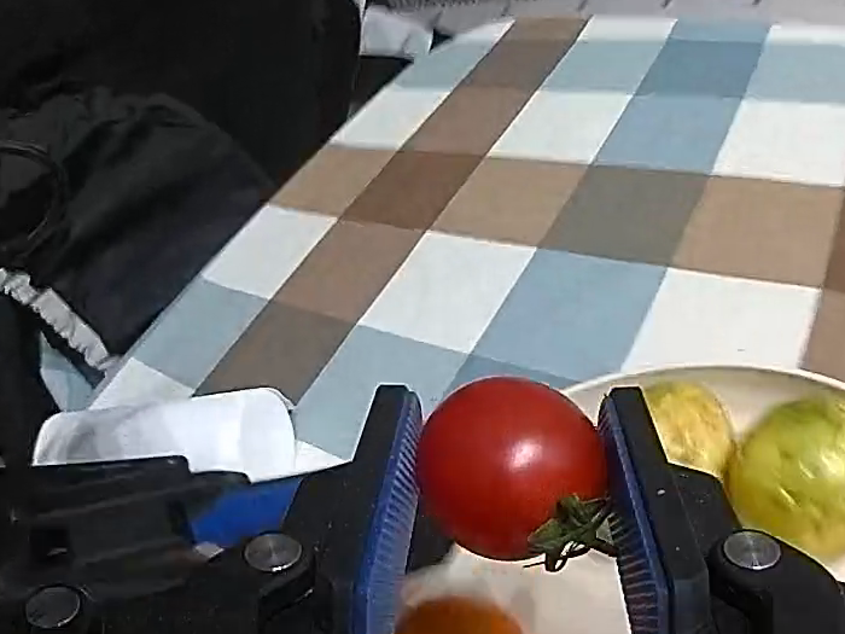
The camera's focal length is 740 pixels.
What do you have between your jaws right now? A red tomato with a green stem.
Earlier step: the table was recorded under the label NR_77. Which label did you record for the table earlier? NR_77
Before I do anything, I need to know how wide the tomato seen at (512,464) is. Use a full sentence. Width-wise, the tomato seen at (512,464) comes in at 2.8 cm.
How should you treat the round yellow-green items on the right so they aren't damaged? Grip them gently and set them down softly, since they could bruise.
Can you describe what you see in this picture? A table with a brown, blue and white checked cloth is seen from above a gripper, with a pale dish of round produce at the lower right, a white cylindrical object at the lower left and dark fabric beside the table.
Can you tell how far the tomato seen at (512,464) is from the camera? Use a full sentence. The tomato seen at (512,464) is at a depth of 10.2 cm.
